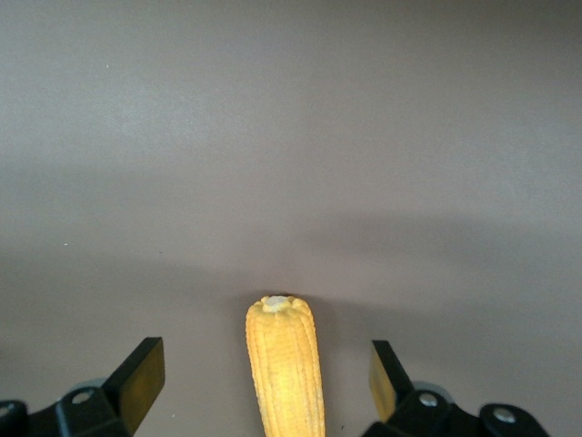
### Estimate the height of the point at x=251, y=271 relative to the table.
About 0.0 cm

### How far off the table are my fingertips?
About 11.7 cm

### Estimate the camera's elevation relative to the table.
About 27.0 cm

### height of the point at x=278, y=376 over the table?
About 4.5 cm

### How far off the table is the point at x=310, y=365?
About 3.7 cm

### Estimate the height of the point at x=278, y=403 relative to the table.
About 4.4 cm

